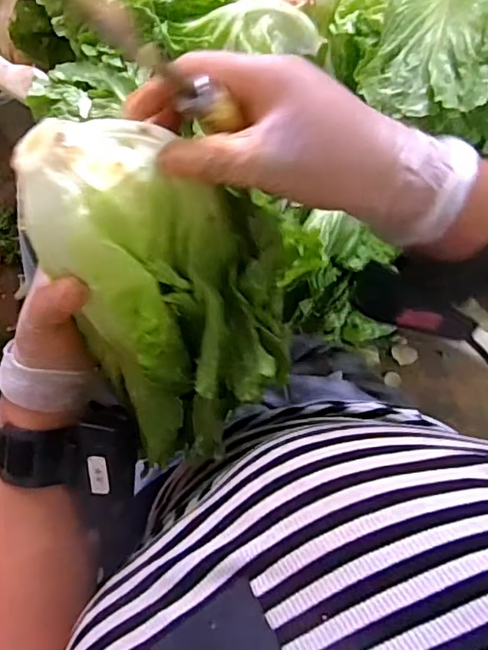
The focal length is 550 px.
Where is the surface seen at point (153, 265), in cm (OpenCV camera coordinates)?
(-4.9, -3.2, 26.9)

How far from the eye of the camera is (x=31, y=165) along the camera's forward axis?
0.250 m

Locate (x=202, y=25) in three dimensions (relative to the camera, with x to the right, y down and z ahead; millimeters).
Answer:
(-38, -250, 429)

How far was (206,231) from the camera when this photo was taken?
28.3cm

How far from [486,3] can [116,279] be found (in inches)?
14.02

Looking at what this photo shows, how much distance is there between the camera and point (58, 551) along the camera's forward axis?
349 millimetres

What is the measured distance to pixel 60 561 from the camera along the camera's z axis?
348 mm

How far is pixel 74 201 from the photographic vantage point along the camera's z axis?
24.9 cm

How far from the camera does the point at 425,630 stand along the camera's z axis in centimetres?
20.8

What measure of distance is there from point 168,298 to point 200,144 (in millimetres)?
84

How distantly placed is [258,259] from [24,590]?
24.6 cm

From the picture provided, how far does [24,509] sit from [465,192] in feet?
1.003

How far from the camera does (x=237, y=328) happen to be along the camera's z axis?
0.308 meters

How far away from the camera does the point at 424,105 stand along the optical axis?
40.5 cm

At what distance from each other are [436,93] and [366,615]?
1.084 feet

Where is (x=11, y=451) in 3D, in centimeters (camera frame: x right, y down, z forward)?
(-15.0, 7.7, 33.2)

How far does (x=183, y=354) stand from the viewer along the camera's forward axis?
0.319m
